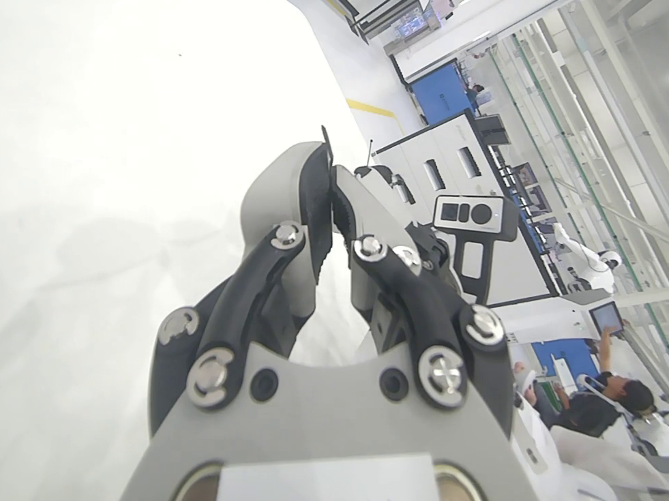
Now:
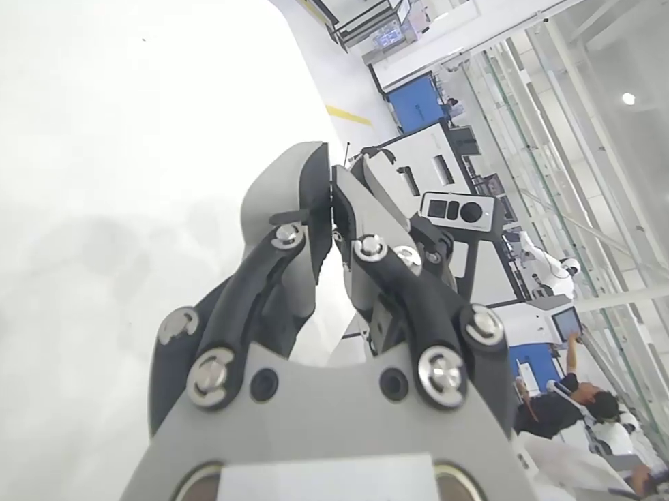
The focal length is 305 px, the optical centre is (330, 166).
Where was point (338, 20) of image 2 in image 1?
[358, 12]
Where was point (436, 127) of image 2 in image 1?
[461, 118]
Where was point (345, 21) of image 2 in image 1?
[365, 12]
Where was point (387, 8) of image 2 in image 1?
out of view
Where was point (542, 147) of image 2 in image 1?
[578, 133]
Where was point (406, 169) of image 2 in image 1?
[431, 162]
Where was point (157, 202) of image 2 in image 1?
[177, 204]
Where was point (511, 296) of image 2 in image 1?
[543, 290]
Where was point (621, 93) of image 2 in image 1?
[668, 72]
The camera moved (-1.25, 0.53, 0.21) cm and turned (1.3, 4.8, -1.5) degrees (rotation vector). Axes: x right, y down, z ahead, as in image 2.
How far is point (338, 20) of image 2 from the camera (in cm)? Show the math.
In image 1: (358, 12)
Lens distortion: small
With the camera's turn undone = (358, 12) rotated by (-1.3, -4.8, 1.5) degrees = (336, 22)
Disparity in x = 336 - 338 = -2 px, too small to triangulate
Estimated depth: about 356.0 cm
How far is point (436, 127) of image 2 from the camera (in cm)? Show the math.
In image 1: (461, 118)
Lens distortion: small
With the camera's turn undone = (461, 118) rotated by (-1.3, -4.8, 1.5) degrees = (432, 129)
Disparity in x = 432 - 436 = -4 px, too small to triangulate
Estimated depth: about 109.2 cm
